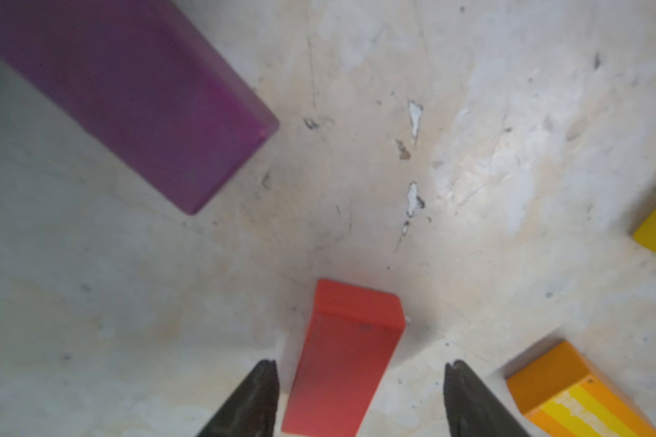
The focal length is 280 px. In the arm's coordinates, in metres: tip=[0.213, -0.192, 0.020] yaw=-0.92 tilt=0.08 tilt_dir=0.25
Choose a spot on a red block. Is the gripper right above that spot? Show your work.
Red block: at (344, 360)
Where the gripper would land: (352, 366)
Offset right in the image: about -0.003 m
Offset up in the image: about 0.008 m
Image right, in the arm's axes = (cos(yaw), sin(yaw)) = (cos(-0.92), sin(-0.92)) = (0.606, -0.796)
Image up, in the arm's axes = (-sin(yaw), cos(yaw)) = (0.796, 0.606)
Move = offset right * image right + offset up * image up = -0.003 * (0.606, -0.796) + 0.008 * (0.796, 0.606) = (0.005, 0.007) m
Target = tip + move = (0.213, -0.192) + (0.005, 0.007) = (0.218, -0.185) m
Length of the move = sqrt(0.005^2 + 0.007^2) = 0.009 m
Lined up (within 0.02 m)? 0.009 < 0.02, so yes
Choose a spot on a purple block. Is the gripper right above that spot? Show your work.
Purple block: at (113, 66)
Where the gripper would land: (352, 366)
Offset right in the image: about -0.046 m
Offset up in the image: about 0.085 m
Image right, in the arm's axes = (cos(yaw), sin(yaw)) = (cos(-0.92), sin(-0.92)) = (0.606, -0.796)
Image up, in the arm's axes = (-sin(yaw), cos(yaw)) = (0.796, 0.606)
Move = offset right * image right + offset up * image up = -0.046 * (0.606, -0.796) + 0.085 * (0.796, 0.606) = (0.040, 0.088) m
Target = tip + move = (0.213, -0.192) + (0.040, 0.088) = (0.253, -0.104) m
Length of the move = sqrt(0.040^2 + 0.088^2) = 0.097 m
Lined up (within 0.02 m)? 0.097 >= 0.02, so no
